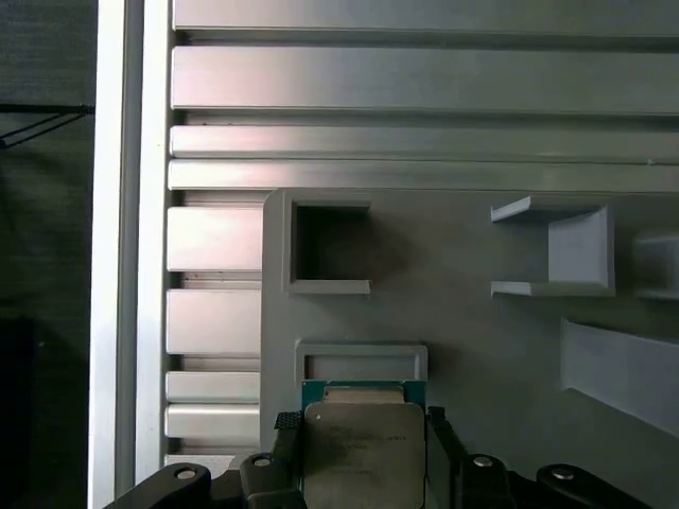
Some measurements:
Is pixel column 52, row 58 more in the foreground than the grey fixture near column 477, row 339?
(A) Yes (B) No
(B) No
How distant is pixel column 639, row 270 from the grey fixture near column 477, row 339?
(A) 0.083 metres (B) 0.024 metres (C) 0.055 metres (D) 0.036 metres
(A) 0.083 metres
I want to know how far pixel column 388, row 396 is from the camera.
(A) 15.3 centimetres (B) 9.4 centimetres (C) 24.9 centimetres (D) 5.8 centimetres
(A) 15.3 centimetres
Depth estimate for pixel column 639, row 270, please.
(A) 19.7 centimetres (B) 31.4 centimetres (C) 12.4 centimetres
(A) 19.7 centimetres
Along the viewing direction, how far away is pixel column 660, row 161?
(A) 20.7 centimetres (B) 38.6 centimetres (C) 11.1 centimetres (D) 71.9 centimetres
(A) 20.7 centimetres
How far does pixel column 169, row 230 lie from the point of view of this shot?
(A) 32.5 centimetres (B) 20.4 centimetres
(B) 20.4 centimetres
